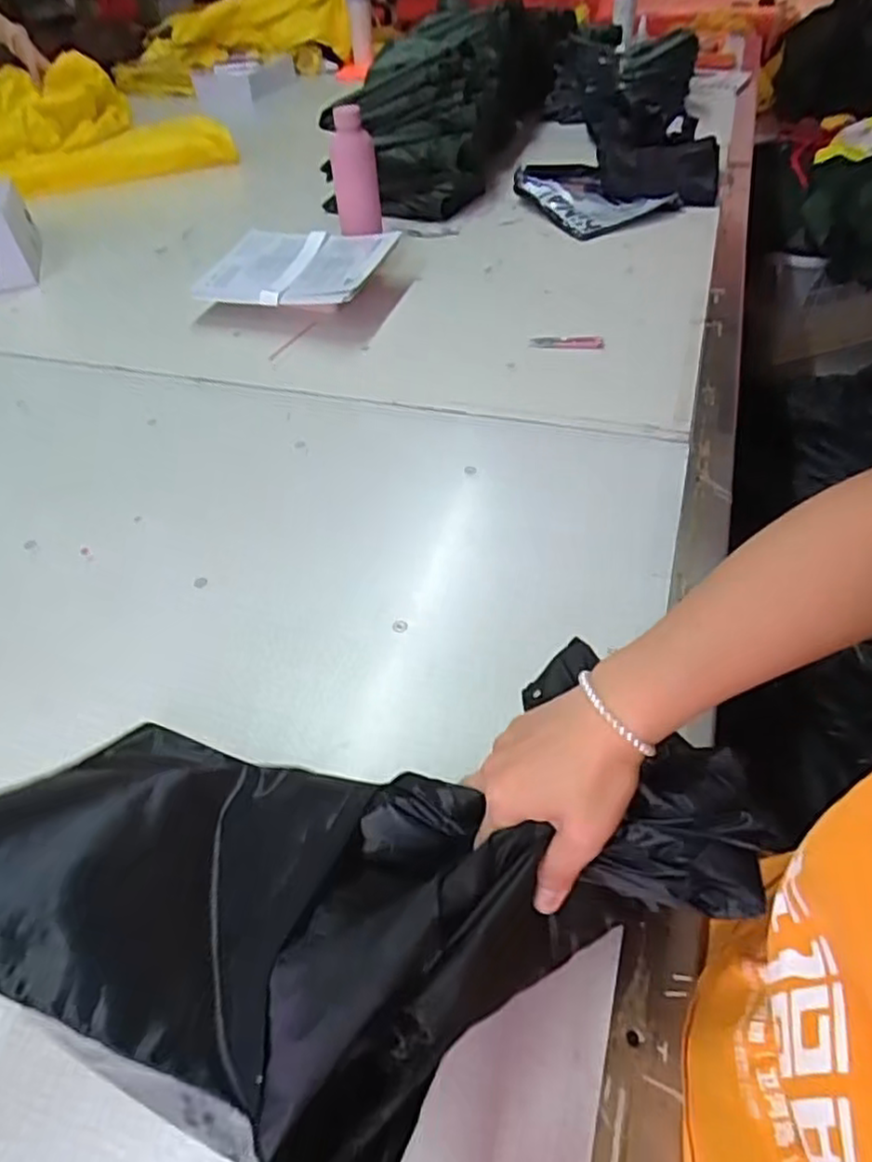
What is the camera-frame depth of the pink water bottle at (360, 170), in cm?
113.2
